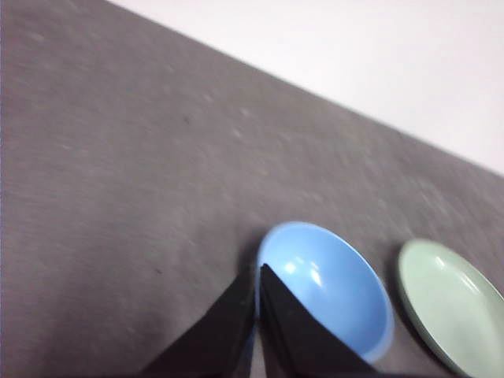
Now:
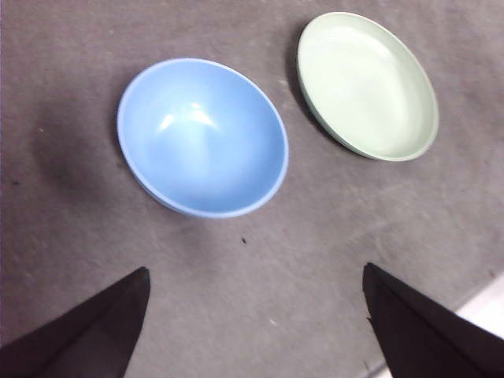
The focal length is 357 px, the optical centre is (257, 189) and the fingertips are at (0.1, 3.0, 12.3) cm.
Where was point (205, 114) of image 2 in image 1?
[320, 276]
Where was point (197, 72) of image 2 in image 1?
[325, 241]
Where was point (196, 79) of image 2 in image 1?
[322, 247]
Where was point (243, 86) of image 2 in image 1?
[362, 266]
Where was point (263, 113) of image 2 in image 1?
[373, 293]
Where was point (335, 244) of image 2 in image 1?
out of view
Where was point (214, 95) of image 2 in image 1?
[333, 265]
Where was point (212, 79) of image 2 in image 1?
[335, 252]
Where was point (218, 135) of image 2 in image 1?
[326, 297]
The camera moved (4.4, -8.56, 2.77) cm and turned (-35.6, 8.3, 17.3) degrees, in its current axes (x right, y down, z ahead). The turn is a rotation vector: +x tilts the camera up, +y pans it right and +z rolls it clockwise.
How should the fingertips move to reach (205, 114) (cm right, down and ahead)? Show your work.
Same point in image 1: (320, 276)
Lens distortion: small
With the camera's turn undone = (320, 276) rotated by (35.6, -8.3, -17.3) degrees = (257, 33)
Disparity in y = 33 - 114 = -81 px
Pixels from centre = 33 - 189 = -156 px
Depth = (focal length * move down - pixels from centre * move ahead) / disparity = (357 * (-8.56) - (-156) * 2.77) / (-81) = (-3055.92 - (-432.12)) / (-81) = -2623.8 / (-81) = 32.4 cm
Right of the camera = (x - centre x) * depth / focal length = (205 - 257) * 32.4 / 357 = -4.7 cm
Down from the camera = (y - centre y) * depth / focal length = (114 - 189) * 32.4 / 357 = -6.8 cm
Offset = (right, down, depth) - fingertips = (-4.7, -6.8, 32.4) - (0.1, 3.0, 12.3) = (-4.8, -9.8, 20.1) cm
Would closing now pinch that exact spot? no
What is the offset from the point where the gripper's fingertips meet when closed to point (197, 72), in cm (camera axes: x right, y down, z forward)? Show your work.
Same point in image 1: (325, 241)
Lens distortion: small
With the camera's turn undone = (325, 241) rotated by (35.6, -8.3, -17.3) degrees = (254, -9)
Disparity in y = -9 - 72 = -81 px
Pixels from centre = -9 - 189 = -198 px
Depth = (focal length * move down - pixels from centre * move ahead) / disparity = (357 * (-8.56) - (-198) * 2.77) / (-81) = (-3055.92 - (-548.46)) / (-81) = -2507.46 / (-81) = 31.0 cm
Right of the camera = (x - centre x) * depth / focal length = (197 - 257) * 31.0 / 357 = -5.2 cm
Down from the camera = (y - centre y) * depth / focal length = (72 - 189) * 31.0 / 357 = -10.2 cm
Offset = (right, down, depth) - fingertips = (-5.2, -10.2, 31.0) - (0.1, 3.0, 12.3) = (-5.3, -13.2, 18.7) cm
Would closing now pinch that exact spot? no
